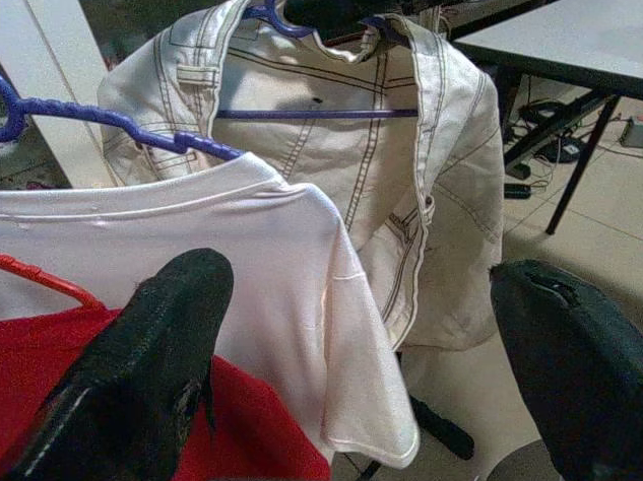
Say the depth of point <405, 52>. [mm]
344 mm from the camera.

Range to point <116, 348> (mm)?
Around 62 mm.

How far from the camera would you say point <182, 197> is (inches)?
It's roughly 9 in from the lens.

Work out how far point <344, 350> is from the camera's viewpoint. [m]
Roughly 0.31 m from the viewpoint.

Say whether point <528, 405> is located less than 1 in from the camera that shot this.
No

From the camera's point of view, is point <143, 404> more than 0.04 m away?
Yes

